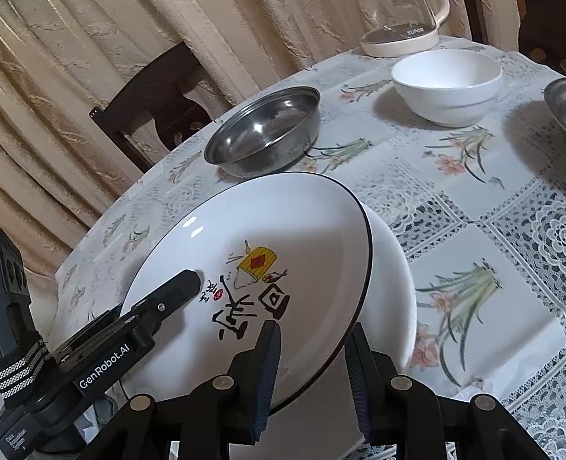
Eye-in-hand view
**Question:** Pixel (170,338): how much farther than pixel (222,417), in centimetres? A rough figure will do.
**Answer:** 11

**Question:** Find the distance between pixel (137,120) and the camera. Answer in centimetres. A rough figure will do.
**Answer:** 73

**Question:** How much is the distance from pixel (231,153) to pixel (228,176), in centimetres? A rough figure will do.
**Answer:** 4

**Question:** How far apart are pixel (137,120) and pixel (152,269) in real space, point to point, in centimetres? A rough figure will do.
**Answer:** 73

